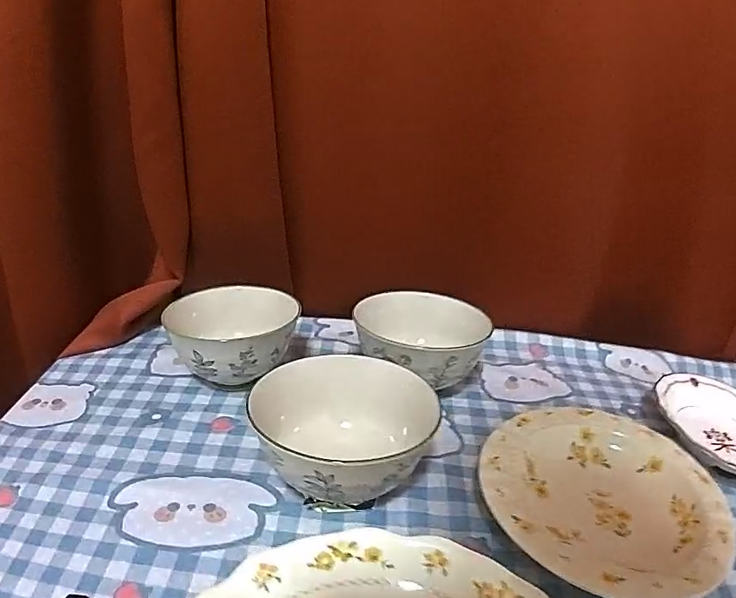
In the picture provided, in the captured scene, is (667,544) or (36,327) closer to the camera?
(667,544)

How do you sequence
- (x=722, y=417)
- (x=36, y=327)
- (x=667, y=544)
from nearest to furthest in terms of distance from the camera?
1. (x=667, y=544)
2. (x=722, y=417)
3. (x=36, y=327)

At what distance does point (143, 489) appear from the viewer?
34.5cm

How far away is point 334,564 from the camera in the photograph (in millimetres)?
267

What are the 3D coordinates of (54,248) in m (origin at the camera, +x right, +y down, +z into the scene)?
(-0.360, -0.081, 0.553)

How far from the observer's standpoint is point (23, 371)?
578 millimetres

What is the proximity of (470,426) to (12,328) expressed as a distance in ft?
1.768

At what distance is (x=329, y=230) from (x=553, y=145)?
0.859 feet

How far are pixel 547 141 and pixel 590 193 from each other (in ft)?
0.251

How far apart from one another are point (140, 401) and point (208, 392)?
0.064 metres

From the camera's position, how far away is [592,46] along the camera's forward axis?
0.485 metres

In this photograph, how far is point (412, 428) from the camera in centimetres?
35.0

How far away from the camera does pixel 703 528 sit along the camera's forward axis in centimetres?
30.5

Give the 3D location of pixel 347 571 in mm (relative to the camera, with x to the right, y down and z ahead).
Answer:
(-10, 149, 267)

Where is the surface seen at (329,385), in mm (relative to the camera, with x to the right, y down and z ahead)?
(-28, 63, 387)

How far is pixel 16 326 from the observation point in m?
0.551

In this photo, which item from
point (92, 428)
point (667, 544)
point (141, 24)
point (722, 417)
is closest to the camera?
point (667, 544)

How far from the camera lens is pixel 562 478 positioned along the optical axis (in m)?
0.377

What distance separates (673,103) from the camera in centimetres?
49.8

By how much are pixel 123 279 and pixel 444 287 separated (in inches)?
15.07

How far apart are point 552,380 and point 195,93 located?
1.530ft

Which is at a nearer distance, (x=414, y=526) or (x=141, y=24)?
(x=414, y=526)

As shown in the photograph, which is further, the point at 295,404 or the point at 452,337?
the point at 452,337
